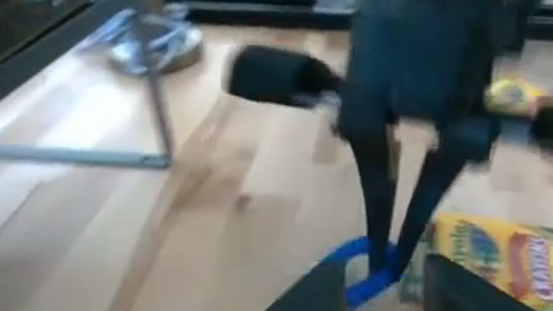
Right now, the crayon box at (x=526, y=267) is 21 cm from the gripper tips.
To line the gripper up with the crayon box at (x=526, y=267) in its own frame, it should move 9 cm to the right and 9 cm down.
